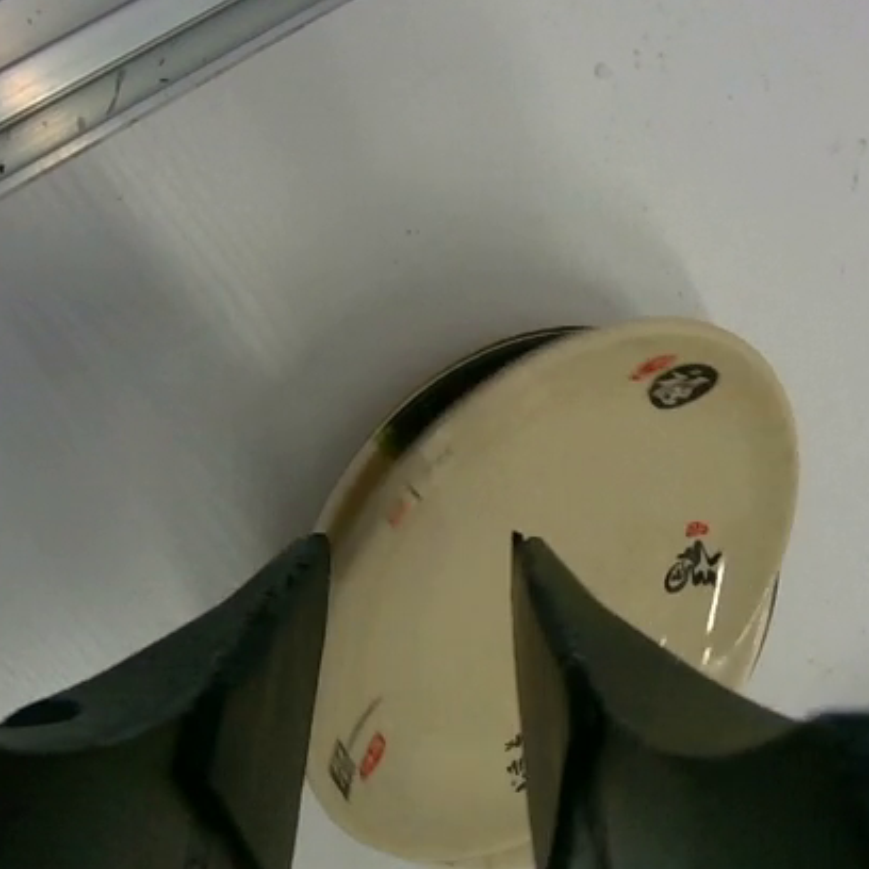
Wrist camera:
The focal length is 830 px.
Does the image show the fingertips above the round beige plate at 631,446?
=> no
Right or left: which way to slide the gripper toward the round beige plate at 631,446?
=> right
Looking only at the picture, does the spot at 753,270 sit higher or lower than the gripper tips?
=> higher
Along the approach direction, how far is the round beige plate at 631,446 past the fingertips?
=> 67 millimetres
